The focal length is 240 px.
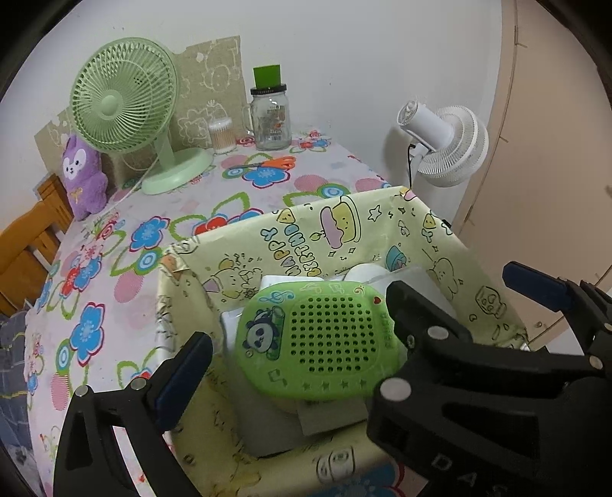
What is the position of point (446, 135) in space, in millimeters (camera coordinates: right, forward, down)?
(398, 514, -381)

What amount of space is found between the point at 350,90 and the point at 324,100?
8.6 cm

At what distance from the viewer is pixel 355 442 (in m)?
0.083

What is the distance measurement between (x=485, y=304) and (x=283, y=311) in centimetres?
13.0

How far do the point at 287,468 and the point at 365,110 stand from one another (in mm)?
788

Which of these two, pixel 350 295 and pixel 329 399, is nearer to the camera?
pixel 329 399

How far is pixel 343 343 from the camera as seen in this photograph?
12.2 cm

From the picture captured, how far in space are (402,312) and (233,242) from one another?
0.116 metres

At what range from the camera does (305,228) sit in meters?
0.171

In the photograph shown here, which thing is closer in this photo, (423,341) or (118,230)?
(423,341)

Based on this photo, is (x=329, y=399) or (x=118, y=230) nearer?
(x=329, y=399)

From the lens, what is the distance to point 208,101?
424 mm

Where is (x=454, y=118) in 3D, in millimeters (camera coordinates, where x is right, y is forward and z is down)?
(440, 501, -448)

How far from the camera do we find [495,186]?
0.825m

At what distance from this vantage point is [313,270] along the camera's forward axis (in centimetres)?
20.2

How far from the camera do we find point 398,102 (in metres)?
0.591

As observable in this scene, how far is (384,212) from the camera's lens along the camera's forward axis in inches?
7.37
